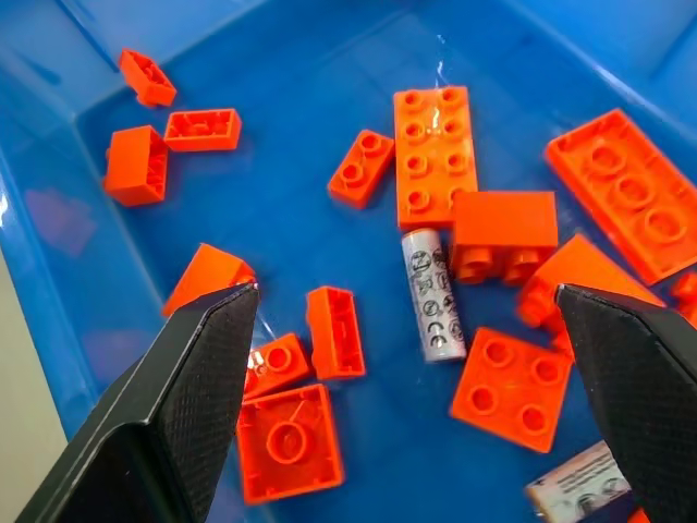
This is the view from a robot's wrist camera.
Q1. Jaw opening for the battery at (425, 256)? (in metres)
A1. About 0.013 m, judging by the image.

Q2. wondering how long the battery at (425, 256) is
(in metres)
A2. I'd guess 0.046 m.

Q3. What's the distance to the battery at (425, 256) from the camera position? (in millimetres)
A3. 149 mm, roughly.

